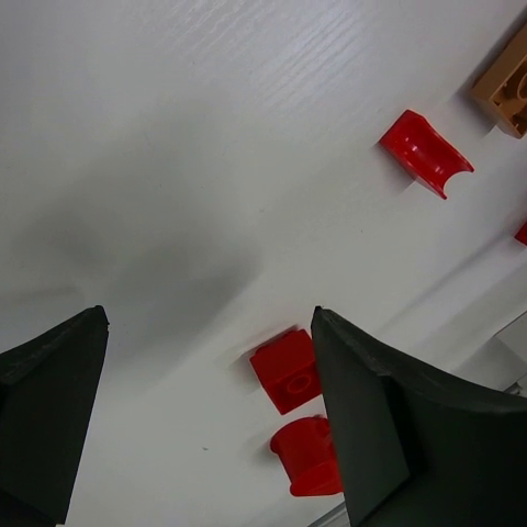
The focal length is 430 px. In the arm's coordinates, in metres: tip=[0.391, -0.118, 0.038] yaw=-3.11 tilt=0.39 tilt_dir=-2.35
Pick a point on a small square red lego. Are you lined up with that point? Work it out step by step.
Small square red lego: at (282, 362)
Spot straight below the gripper: (188, 269)
Gap right in the image ≈ 0.040 m
Gap up in the image ≈ -0.055 m
Image right, in the arm's axes = (cos(yaw), sin(yaw)) = (cos(-3.11), sin(-3.11)) = (-1.000, -0.032)
Image up, in the arm's axes = (-sin(yaw), cos(yaw)) = (0.032, -1.000)
Move = gap right × image right + gap up × image up = 0.040 × (-1.000, -0.032) + (-0.055) × (0.032, -1.000) = (-0.042, 0.054) m
Target = tip + move = (0.391, -0.118) + (-0.042, 0.054) = (0.349, -0.064) m
Length of the move = √((-0.042)² + 0.054²) = 0.068 m
Lined up (within 0.02 m)? 0.068 ≥ 0.02, so no
